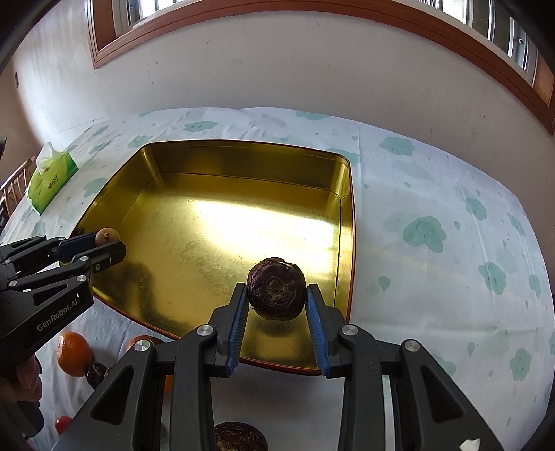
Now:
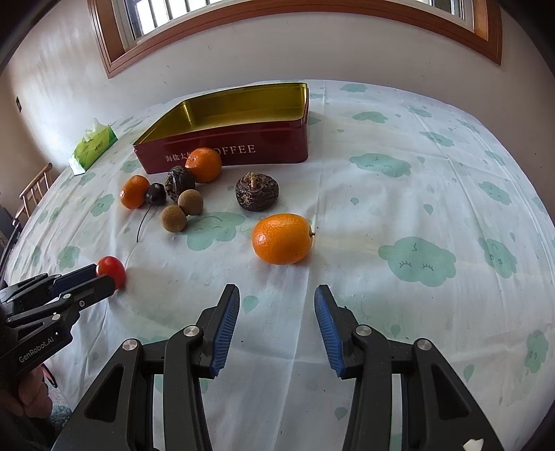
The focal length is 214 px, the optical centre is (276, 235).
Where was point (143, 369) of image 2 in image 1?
on the gripper
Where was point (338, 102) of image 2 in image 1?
[380, 183]
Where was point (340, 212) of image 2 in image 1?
out of view
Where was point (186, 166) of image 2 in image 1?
hidden
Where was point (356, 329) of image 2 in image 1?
on the gripper
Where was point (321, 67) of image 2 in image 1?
[352, 94]
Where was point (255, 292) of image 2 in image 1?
out of view
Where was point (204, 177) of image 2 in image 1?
hidden
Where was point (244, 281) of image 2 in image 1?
out of view
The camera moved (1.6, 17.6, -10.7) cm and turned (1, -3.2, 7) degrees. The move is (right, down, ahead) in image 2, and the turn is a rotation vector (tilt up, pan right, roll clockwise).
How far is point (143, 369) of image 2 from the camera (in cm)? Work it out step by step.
Same point in image 1: it moves with the camera, so can't triangulate
Depth ~ 5.7 cm
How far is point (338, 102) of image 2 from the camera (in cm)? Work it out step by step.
Same point in image 1: (380, 183)
Lens distortion: too large to triangulate
Depth ~ 33.6 cm
